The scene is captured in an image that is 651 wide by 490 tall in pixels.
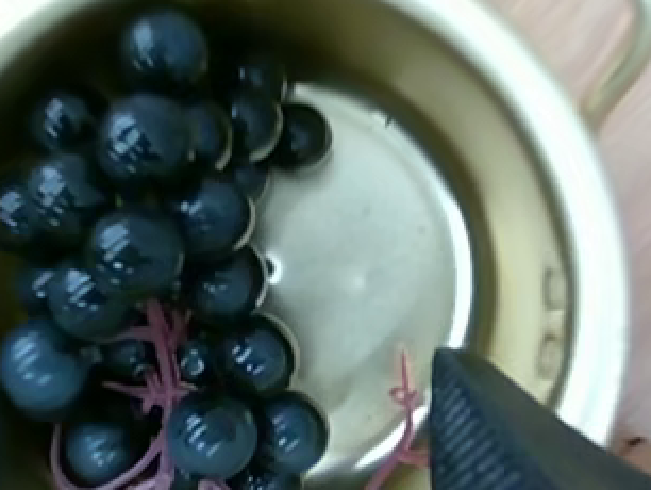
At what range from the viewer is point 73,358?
0.612ft

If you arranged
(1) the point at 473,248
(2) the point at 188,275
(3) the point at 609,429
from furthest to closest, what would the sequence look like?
(1) the point at 473,248, (2) the point at 188,275, (3) the point at 609,429

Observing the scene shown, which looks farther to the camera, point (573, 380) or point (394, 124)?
point (394, 124)

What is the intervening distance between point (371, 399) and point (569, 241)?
8.6cm

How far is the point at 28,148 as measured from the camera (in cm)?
19.6

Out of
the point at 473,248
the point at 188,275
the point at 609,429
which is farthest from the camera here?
the point at 473,248

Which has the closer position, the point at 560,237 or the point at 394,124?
the point at 560,237

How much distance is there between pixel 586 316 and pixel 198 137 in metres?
0.09

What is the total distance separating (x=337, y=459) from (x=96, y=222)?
10.1 cm

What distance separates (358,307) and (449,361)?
0.392 ft

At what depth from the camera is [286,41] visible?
0.710 feet

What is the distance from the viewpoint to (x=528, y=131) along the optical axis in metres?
0.17

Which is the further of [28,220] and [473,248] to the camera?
[473,248]

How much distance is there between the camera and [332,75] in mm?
234

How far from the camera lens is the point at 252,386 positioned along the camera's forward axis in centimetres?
20.3

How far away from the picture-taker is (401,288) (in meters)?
0.24

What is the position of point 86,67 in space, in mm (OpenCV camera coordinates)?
(-58, -43, 194)

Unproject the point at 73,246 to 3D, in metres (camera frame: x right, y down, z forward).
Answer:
(-0.057, 0.000, 0.186)

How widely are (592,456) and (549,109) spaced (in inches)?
3.95

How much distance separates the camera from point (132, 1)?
0.18 meters

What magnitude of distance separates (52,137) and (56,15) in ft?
0.09

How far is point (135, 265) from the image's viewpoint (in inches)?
6.89

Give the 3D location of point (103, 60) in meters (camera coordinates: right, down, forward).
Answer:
(-0.054, -0.044, 0.195)
